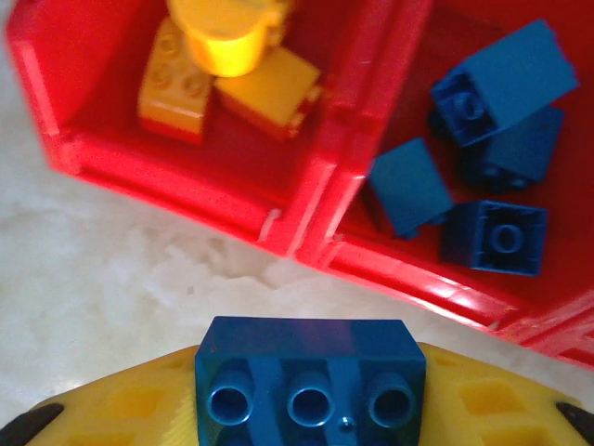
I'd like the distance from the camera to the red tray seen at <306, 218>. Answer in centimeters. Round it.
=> Roughly 15 cm.
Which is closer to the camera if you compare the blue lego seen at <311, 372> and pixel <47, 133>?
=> The blue lego seen at <311, 372>.
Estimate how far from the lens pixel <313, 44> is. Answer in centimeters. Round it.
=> Roughly 20 cm.
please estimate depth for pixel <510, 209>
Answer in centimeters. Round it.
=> Roughly 17 cm.
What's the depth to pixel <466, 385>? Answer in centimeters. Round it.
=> Roughly 7 cm.
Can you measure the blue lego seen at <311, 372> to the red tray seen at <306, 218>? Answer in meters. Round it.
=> Roughly 0.09 m.
